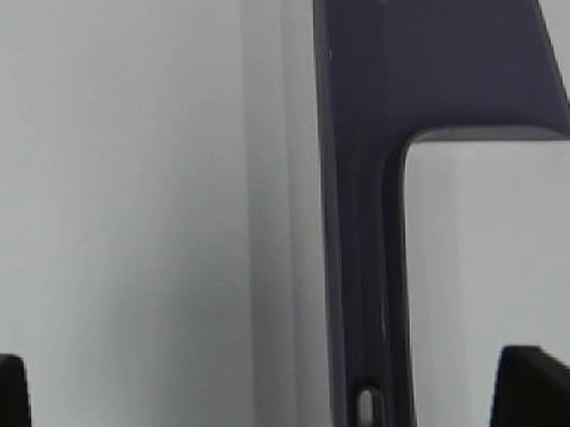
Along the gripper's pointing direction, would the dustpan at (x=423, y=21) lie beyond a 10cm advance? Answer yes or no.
yes
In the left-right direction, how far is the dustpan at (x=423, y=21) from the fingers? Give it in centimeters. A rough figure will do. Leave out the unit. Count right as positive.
+8
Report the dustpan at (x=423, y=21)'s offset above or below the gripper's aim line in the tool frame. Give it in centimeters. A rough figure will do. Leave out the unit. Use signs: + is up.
+3
